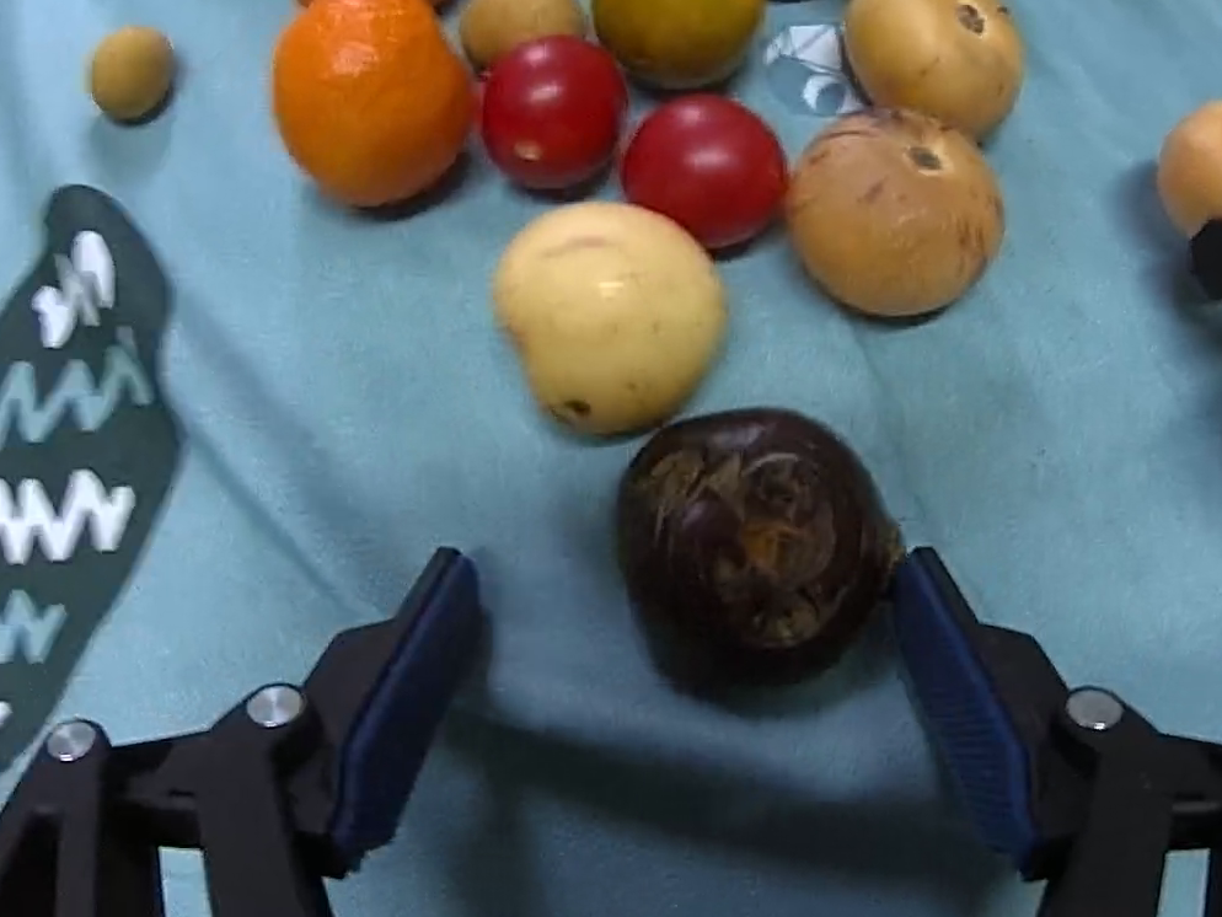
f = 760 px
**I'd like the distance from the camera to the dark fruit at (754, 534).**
~10.9 centimetres.

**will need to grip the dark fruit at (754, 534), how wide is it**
~4.2 centimetres.

